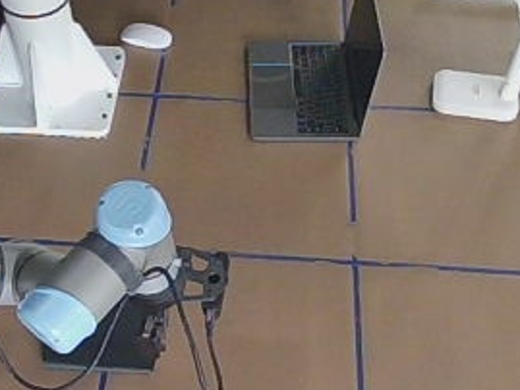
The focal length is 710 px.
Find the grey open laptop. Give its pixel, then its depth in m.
(310, 91), 1.474 m
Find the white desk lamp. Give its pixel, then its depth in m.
(464, 93), 1.454 m
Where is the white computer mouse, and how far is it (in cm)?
(147, 35), 156.1 cm
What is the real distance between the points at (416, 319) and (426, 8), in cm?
85.3
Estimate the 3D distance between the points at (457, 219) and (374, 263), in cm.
19.4
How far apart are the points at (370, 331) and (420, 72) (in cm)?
66.9
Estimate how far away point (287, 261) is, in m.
1.24
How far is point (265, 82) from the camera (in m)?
1.50
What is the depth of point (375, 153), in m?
1.39
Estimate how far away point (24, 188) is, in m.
1.34
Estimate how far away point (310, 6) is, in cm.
165.9
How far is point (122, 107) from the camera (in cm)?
145.6
